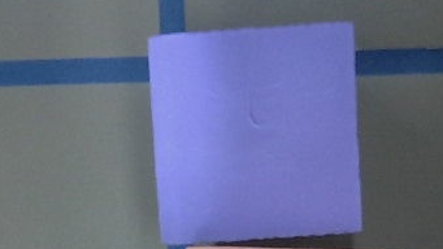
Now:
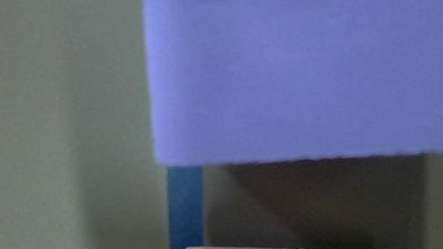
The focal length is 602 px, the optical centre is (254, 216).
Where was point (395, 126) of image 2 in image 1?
[309, 218]
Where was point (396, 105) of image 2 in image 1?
[309, 206]
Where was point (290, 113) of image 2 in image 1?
[244, 211]
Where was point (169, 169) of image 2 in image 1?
[170, 245]
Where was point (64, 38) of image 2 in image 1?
[96, 154]
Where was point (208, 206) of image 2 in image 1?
out of view
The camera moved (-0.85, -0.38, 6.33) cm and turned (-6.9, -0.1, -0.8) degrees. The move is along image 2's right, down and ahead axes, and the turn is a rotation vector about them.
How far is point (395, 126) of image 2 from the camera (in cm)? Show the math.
Match in image 1: (309, 218)
Lens distortion: small
Without the rotation = (309, 218) rotated by (6.9, 0.1, 0.8) degrees = (311, 146)
Shift in x = 311 - 395 = -84 px
Pixels from centre = 311 - 254 = 57 px
Depth = (focal length × move right - pixels from centre × move ahead) / shift = (602 × (-0.85) - 57 × 6.33) / (-84) = (-511.7 - 360.81) / (-84) = -872.51 / (-84) = 10.4 cm
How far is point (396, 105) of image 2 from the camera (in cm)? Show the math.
Match in image 1: (309, 206)
Lens distortion: small
Without the rotation = (309, 206) rotated by (6.9, 0.1, 0.8) degrees = (311, 134)
Shift in x = 311 - 396 = -85 px
Pixels from centre = 311 - 254 = 57 px
Depth = (focal length × move right - pixels from centre × move ahead) / shift = (602 × (-0.85) - 57 × 6.33) / (-85) = (-511.7 - 360.81) / (-85) = -872.51 / (-85) = 10.3 cm
